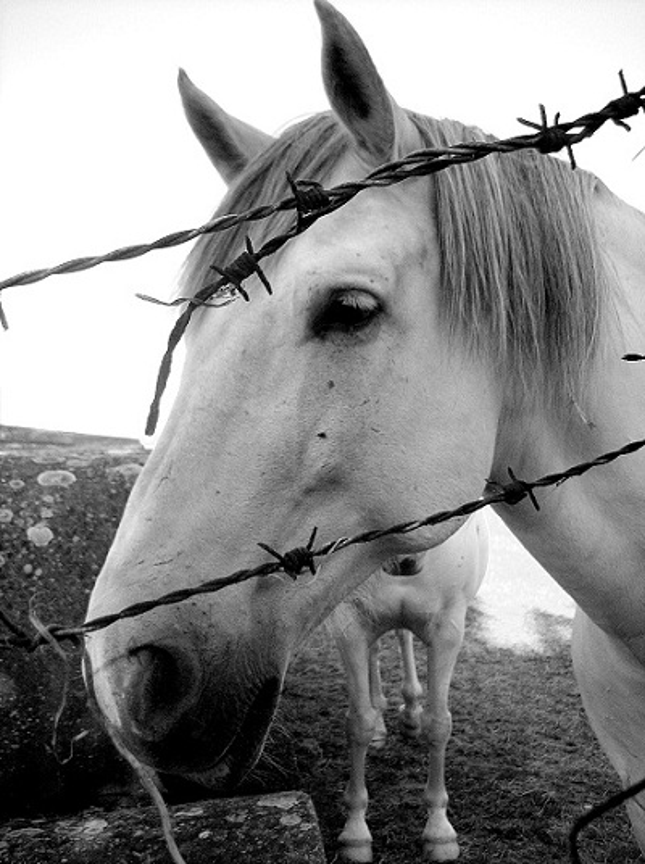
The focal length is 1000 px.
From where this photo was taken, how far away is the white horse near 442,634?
3.35 m

